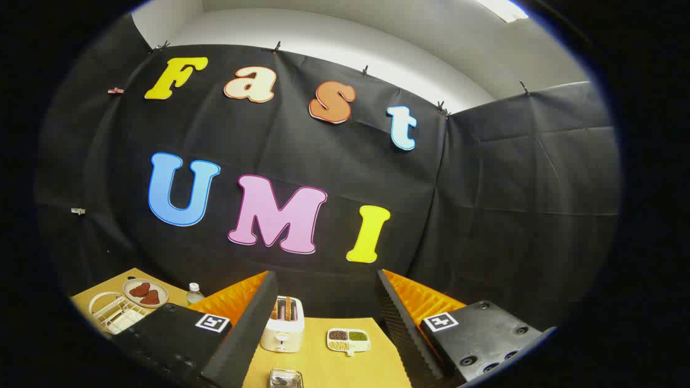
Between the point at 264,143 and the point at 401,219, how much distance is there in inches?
28.22

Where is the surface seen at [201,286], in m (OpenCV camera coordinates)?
(-0.582, 0.445, 0.598)

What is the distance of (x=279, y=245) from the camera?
28.60 inches

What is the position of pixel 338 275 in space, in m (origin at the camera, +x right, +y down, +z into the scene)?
(-0.023, 0.405, 0.815)

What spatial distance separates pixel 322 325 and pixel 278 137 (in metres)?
0.863

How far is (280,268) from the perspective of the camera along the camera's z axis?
2.375ft

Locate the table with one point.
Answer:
[357, 372]

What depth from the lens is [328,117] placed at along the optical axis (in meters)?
0.807

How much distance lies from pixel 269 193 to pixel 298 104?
44.3 cm

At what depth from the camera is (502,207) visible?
0.699m

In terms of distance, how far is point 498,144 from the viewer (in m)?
0.759

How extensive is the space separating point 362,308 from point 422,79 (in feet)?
5.116

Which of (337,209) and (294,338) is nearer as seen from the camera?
(294,338)

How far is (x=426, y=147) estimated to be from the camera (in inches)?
39.31

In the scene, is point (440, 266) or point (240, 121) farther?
point (440, 266)

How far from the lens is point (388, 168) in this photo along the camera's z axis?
35.89 inches

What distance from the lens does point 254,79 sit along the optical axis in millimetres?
687

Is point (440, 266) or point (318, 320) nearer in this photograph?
point (318, 320)
